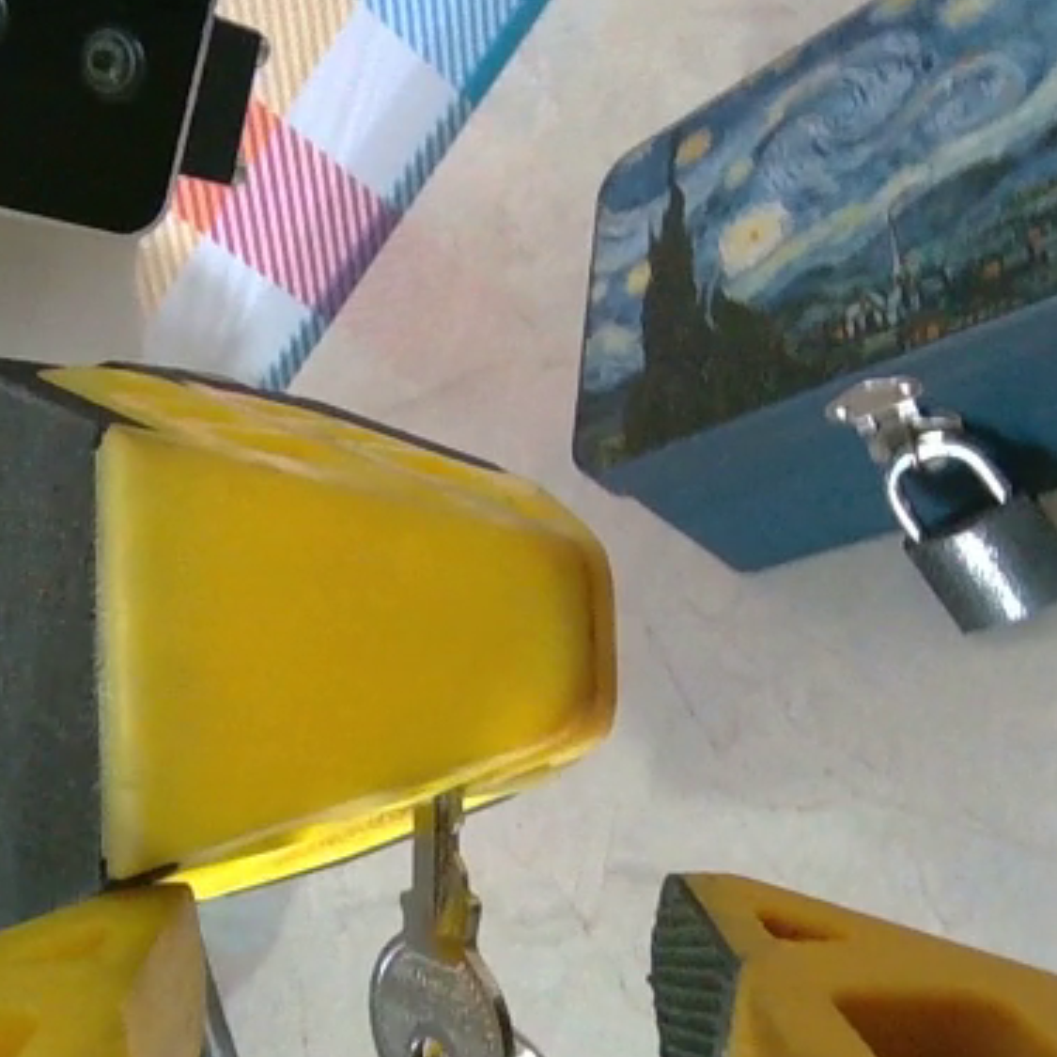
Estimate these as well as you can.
Estimate depth: the padlock at (999,567). Use millimeters. Answer in a sentence.

The estimated depth of the padlock at (999,567) from the camera is 265 mm.

open gripper how much for the padlock at (999,567), in millimeters? Answer in a sentence.

From the image, the width of the padlock at (999,567) is estimated at 29 mm.

Check the length of the padlock at (999,567). Use millimeters. Answer in a sentence.

The longest side of the padlock at (999,567) is approximately 49 mm.

